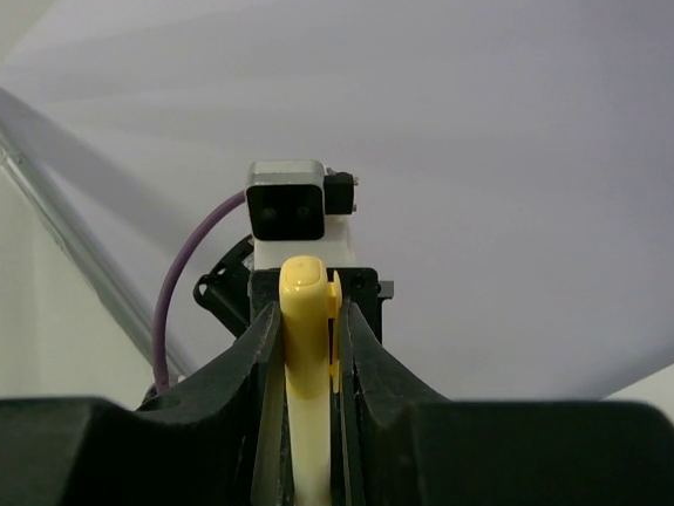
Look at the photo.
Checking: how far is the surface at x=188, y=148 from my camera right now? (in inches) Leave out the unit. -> 22
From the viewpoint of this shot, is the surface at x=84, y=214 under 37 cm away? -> No.
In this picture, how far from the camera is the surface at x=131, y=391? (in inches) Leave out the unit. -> 24
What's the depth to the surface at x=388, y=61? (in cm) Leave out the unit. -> 59
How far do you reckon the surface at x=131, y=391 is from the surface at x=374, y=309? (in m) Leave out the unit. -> 0.49
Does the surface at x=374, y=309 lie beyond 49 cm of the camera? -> No.
